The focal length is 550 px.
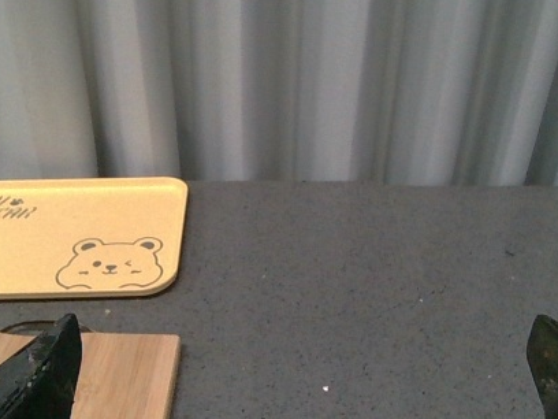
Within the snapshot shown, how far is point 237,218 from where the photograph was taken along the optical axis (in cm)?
65.1

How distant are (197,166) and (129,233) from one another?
18.6cm

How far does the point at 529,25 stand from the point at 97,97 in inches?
21.11

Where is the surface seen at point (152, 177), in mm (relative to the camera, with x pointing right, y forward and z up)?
(-168, 715, 43)

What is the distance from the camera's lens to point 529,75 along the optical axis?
2.185 ft

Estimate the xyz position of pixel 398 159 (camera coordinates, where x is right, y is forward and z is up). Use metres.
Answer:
(0.164, 0.761, 0.069)

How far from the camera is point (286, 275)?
55.2cm

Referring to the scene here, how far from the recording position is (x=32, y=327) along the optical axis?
47.6cm

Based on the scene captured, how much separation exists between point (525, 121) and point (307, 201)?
11.46 inches

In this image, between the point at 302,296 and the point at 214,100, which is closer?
the point at 302,296

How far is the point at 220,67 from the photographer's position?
68.3cm

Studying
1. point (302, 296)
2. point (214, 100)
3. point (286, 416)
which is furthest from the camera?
point (214, 100)

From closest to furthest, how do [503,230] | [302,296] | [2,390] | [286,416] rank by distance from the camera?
[2,390] < [286,416] < [302,296] < [503,230]

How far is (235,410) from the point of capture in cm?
40.6

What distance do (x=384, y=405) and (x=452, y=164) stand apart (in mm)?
417

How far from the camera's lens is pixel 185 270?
1.823ft

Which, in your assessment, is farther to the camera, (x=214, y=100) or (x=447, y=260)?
(x=214, y=100)

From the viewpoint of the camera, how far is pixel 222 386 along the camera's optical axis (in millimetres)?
425

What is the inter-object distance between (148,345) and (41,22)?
0.407 m

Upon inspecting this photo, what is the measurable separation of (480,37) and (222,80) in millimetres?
319

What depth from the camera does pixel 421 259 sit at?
584 millimetres

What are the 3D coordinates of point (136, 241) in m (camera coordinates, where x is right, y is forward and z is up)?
(-0.158, 0.593, -0.036)

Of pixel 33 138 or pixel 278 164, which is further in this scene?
pixel 278 164
